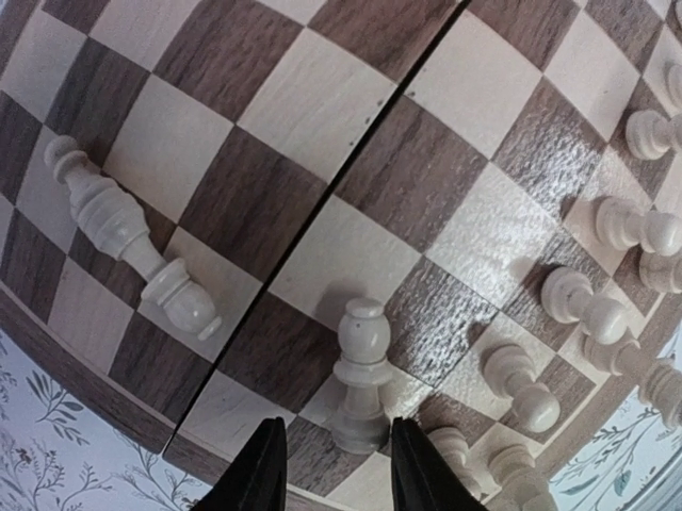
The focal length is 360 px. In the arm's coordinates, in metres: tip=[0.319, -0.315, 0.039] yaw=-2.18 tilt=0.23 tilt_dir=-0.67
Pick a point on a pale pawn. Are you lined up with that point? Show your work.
Pale pawn: at (623, 228)
Going straight down, the gripper lands at: (339, 414)
Gap right in the image ≈ 0.079 m
Gap up in the image ≈ 0.059 m
Image right, in the arm's axes = (cos(yaw), sin(yaw)) = (cos(-2.18), sin(-2.18)) = (-0.572, -0.820)
Image up, in the arm's axes = (-sin(yaw), cos(yaw)) = (0.820, -0.572)
Move = gap right · image right + gap up · image up = 0.079 · (-0.572, -0.820) + 0.059 · (0.820, -0.572) = (0.003, -0.099) m
New position = tip + move = (0.319, -0.315) + (0.003, -0.099) = (0.322, -0.414) m
Distance to move = √(0.003² + (-0.099)²) = 0.099 m
Lined up (within 0.02 m)? 0.099 ≥ 0.02, so no
